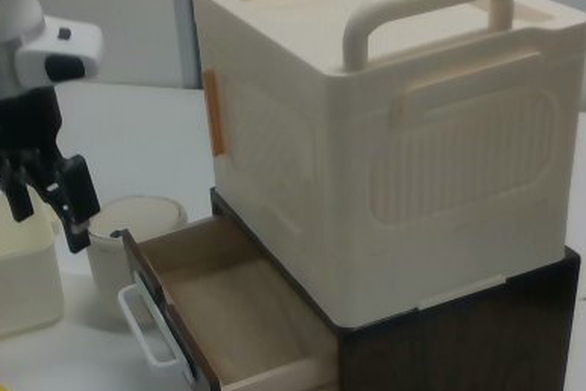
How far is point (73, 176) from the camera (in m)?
0.809
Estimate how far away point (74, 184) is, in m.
0.821
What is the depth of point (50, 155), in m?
0.824
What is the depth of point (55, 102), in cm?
81.7
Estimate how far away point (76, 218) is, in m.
0.828
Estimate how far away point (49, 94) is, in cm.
80.2
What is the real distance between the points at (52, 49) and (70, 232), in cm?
17.8
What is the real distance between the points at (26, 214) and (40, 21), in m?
0.228
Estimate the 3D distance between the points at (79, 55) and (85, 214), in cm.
14.5
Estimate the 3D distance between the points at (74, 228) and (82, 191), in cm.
4.5
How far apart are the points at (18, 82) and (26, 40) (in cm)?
3.5
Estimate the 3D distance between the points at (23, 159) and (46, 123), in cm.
5.2
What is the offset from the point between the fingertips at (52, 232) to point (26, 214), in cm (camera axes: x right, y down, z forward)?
-2.9, -2.0, 2.5
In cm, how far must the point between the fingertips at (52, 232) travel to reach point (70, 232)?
5.6
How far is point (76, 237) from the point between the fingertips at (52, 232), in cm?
5.7
